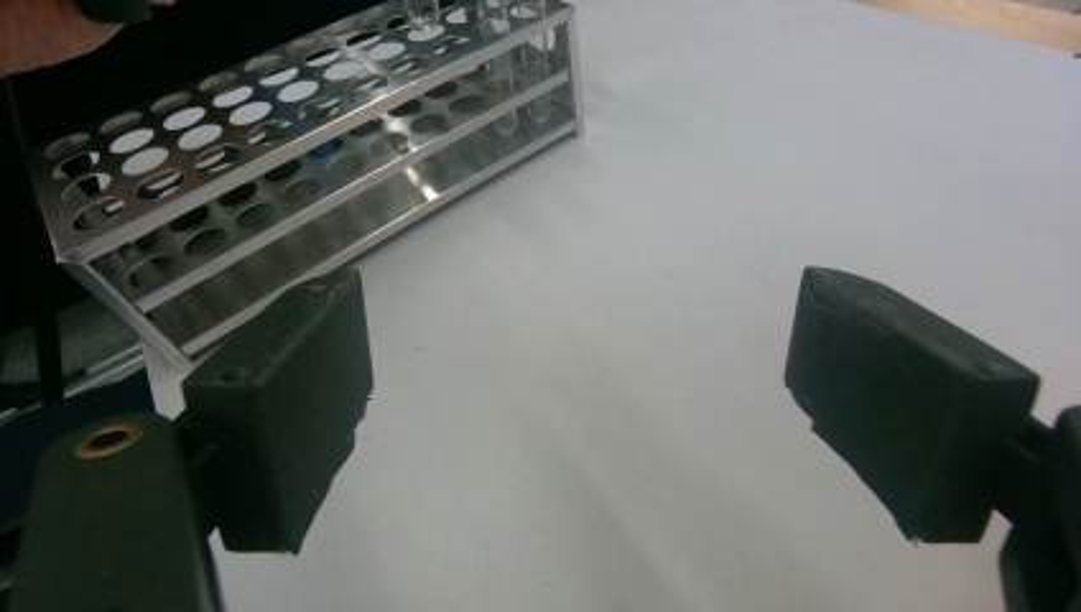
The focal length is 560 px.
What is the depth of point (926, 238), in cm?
23.8
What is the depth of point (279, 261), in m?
0.26
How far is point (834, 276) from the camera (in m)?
0.09
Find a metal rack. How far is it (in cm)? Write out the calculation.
Location: (169, 243)
Edge pixels: (73, 270), (575, 58)
Size in pixels = √((575 − 73)² + (270 − 58)²) = 545 px
Actual size ≈ 23.6 cm
Depth = focal length × actual size / size in pixels = 560 × 23.6 / 545 = 24.2 cm
